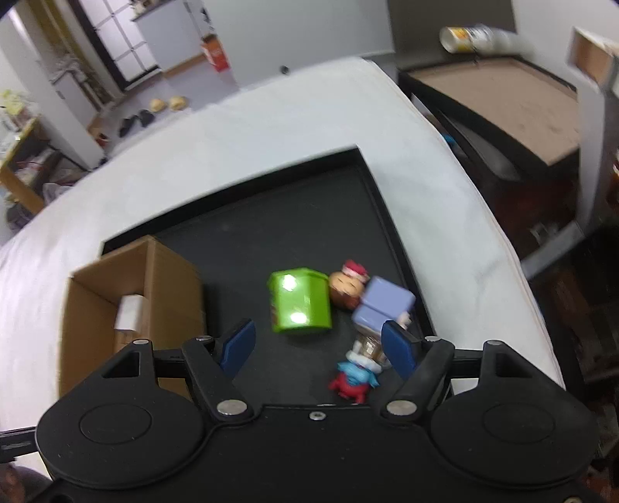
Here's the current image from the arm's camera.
Question: Distance of point x=90, y=275 from the lens? Tell me briefly.
Answer: The camera depth at point x=90, y=275 is 25.5 centimeters.

Question: how far is point x=265, y=196 from point x=284, y=63 in real life
Tell me briefly.
Answer: Straight-line distance, point x=284, y=63 to point x=265, y=196: 131.9 centimeters.

Question: Please tell me the depth of point x=265, y=196 as seen from the camera. Tell me briefly.
Answer: Looking through the camera, point x=265, y=196 is about 36.1 centimeters away.

Question: depth from camera for point x=284, y=63
Tell me briefly.
Answer: The distance from the camera to point x=284, y=63 is 127.5 centimeters.

Question: Tell me the distance from the viewpoint to point x=342, y=228. Use a full sentence.
Answer: From the viewpoint of this photo, point x=342, y=228 is 31.6 centimeters away.

Question: How far is point x=135, y=128 from where the picture was taken? Tell me briefly.
Answer: Along the camera's viewing axis, point x=135, y=128 is 160.0 centimeters out.

Question: Is point x=100, y=268 more remote from the camera than point x=410, y=349?
Answer: Yes

Question: Taking depth into account, what's the distance between point x=100, y=268 and point x=342, y=228? Tell me briefly.
Answer: Point x=100, y=268 and point x=342, y=228 sit about 27.6 centimeters from each other.

